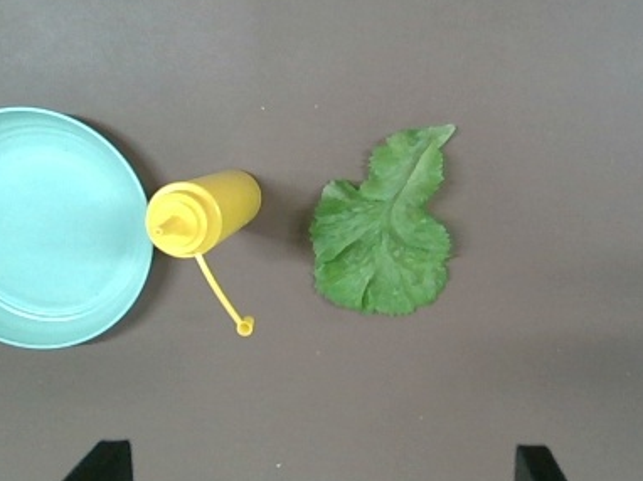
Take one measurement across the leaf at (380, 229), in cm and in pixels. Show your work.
Physical span ~ 14.0 cm
Edge pixels: (378, 311), (383, 143)
Span in the image = sqrt((383 - 378)**2 + (311 - 143)**2) = 168 px
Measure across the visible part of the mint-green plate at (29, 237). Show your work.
Physical span ~ 19.7 cm
Edge pixels: (31, 108), (31, 347)
Span in the image = 347 - 108 = 239 px
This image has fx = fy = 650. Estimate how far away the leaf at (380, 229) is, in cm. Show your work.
Distance from the camera = focal length * physical span / span in the image = 650 * 14.0 / 168 = 54.2 cm
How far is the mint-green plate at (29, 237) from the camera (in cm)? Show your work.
Distance from the camera = focal length * physical span / span in the image = 650 * 19.7 / 239 = 53.6 cm
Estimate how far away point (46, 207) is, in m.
0.54
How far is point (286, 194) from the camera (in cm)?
53.8
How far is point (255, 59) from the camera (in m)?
0.52
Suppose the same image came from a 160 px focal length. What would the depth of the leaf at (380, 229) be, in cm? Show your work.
Distance from the camera = focal length * physical span / span in the image = 160 * 14.0 / 168 = 13.3 cm
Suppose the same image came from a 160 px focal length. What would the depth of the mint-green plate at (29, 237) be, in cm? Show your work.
Distance from the camera = focal length * physical span / span in the image = 160 * 19.7 / 239 = 13.2 cm
